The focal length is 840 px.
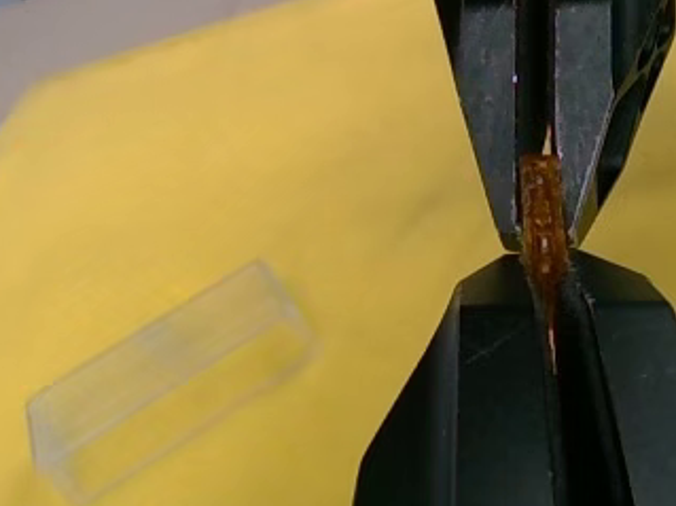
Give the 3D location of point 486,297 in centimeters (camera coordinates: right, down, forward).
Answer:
(1.4, 0.4, 8.1)

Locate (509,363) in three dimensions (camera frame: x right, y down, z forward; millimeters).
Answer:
(15, 9, 71)

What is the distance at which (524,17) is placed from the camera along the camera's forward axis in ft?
0.37

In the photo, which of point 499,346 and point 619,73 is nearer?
point 499,346

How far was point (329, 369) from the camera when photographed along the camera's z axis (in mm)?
264

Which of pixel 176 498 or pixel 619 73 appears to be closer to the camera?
pixel 619 73

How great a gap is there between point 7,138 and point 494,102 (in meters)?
0.46

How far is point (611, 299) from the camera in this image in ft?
0.25

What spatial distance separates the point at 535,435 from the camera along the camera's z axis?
6.4cm

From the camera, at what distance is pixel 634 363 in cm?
6.9

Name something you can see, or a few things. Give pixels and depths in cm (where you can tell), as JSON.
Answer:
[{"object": "clear cover", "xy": [172, 377]}, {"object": "amber fuse", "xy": [539, 217], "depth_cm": 9.3}]

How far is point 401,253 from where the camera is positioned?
28.6 cm

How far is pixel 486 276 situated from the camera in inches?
3.42

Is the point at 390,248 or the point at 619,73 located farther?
the point at 390,248

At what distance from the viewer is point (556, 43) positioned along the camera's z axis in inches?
4.13

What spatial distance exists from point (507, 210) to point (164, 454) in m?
0.19

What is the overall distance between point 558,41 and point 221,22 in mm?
434
